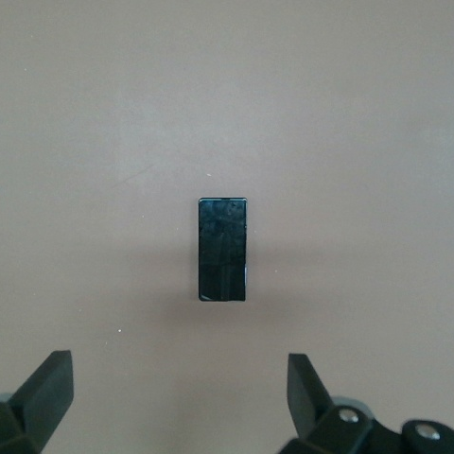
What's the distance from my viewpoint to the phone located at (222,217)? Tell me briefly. Looks like 0.54 metres.
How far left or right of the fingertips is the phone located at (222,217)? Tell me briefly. Looks like 0.04 metres right.
